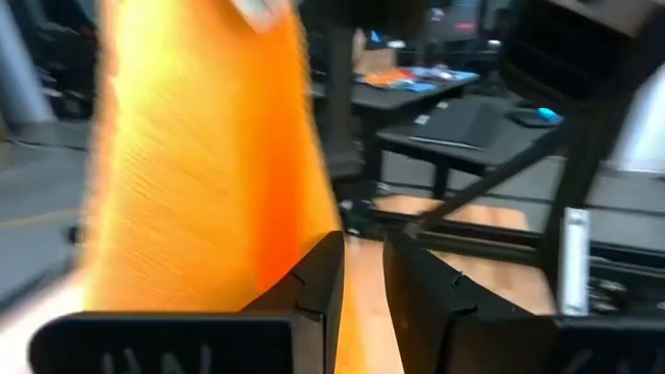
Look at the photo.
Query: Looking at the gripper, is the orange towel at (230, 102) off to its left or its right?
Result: Left
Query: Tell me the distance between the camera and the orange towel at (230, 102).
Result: About 9.0 cm
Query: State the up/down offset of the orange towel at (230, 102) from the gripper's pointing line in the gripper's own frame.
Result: 4.7 cm up
